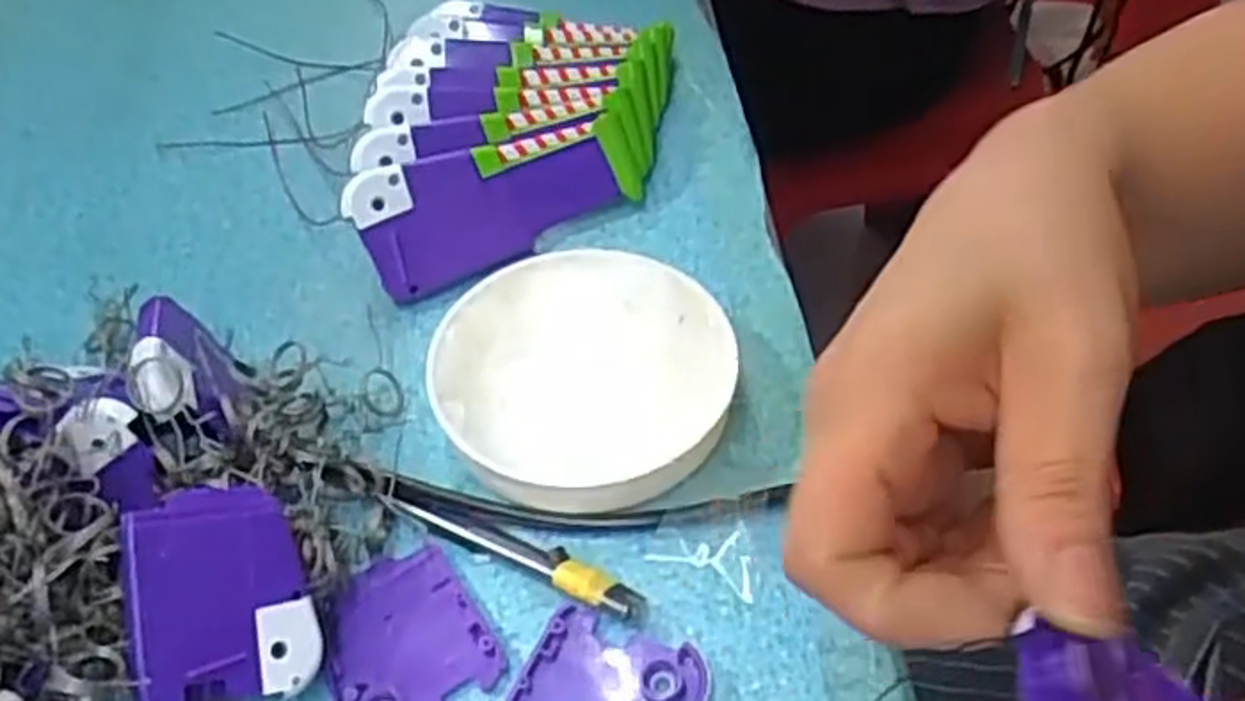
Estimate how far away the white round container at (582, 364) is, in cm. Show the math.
Edges: (425, 379), (740, 379)
Real size: about 11.4 cm
Size in pixels = 740 - 425 = 315 px
Focal length: about 1060 px
Depth = focal length * real size / size in pixels = 1060 * 11.4 / 315 = 38.4 cm
